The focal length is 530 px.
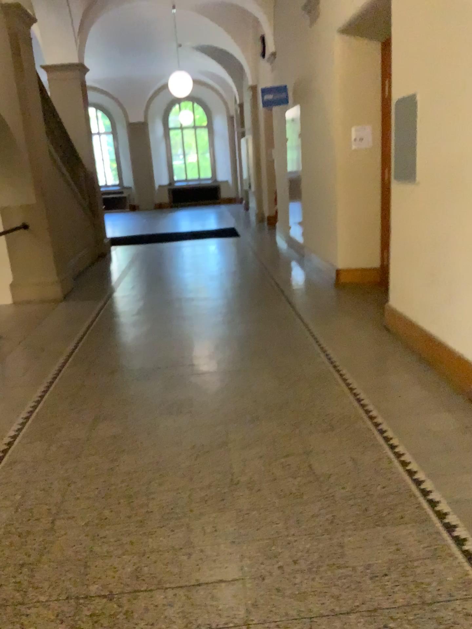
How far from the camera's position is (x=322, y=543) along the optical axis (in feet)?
6.79

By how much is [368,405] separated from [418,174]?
5.47ft

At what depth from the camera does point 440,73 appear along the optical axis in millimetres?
3234

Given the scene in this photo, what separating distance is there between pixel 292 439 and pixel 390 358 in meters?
1.37

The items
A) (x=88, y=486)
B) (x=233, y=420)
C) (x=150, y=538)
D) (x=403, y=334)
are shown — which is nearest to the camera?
(x=150, y=538)

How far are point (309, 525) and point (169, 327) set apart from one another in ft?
9.81

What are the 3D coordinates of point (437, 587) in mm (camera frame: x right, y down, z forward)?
(696, 961, 1816)

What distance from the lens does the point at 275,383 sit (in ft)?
11.8

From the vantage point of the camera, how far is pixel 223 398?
11.2ft

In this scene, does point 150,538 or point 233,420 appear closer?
point 150,538

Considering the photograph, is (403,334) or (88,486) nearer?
(88,486)

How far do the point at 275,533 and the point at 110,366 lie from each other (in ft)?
7.54

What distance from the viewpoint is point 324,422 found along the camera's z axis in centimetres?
301

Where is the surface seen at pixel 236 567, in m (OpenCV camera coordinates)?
(0.00, 0.97, 1.97)

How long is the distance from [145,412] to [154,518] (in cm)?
106

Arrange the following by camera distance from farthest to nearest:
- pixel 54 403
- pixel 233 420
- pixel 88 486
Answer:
1. pixel 54 403
2. pixel 233 420
3. pixel 88 486

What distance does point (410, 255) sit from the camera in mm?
3963

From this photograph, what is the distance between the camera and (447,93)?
316 cm

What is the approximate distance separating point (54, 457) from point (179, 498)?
85cm

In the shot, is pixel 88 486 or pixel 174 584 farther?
pixel 88 486

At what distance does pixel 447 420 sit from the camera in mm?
2953

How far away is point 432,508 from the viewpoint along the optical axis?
2.22 meters

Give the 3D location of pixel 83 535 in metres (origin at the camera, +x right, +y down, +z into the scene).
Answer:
(-0.63, 0.95, 2.20)
